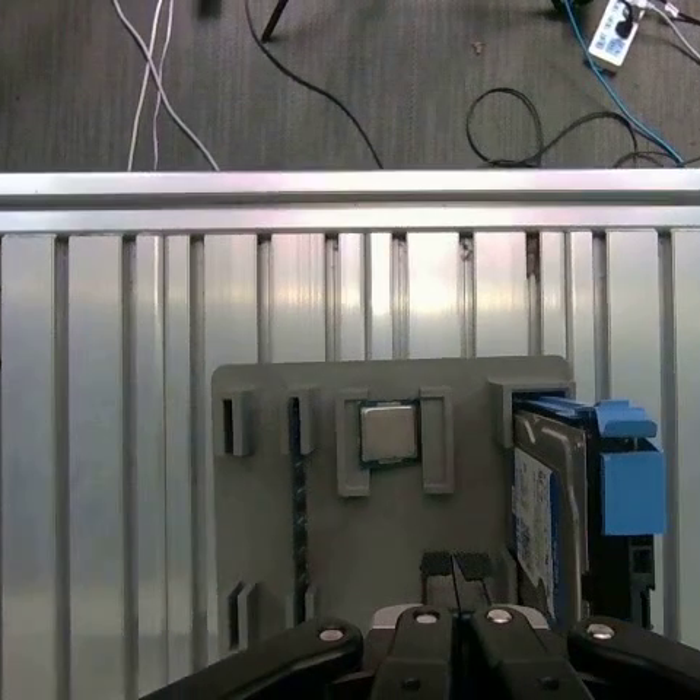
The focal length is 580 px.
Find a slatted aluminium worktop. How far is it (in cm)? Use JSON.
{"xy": [99, 439], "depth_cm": 33.9}
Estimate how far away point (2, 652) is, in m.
0.34
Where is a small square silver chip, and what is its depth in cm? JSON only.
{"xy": [391, 432], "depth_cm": 32.4}
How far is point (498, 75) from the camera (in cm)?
120.2
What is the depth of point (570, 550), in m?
0.20
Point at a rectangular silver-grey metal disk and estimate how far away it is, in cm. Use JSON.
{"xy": [557, 503], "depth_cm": 21.6}
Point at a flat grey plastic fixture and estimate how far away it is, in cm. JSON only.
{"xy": [266, 498], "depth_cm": 33.0}
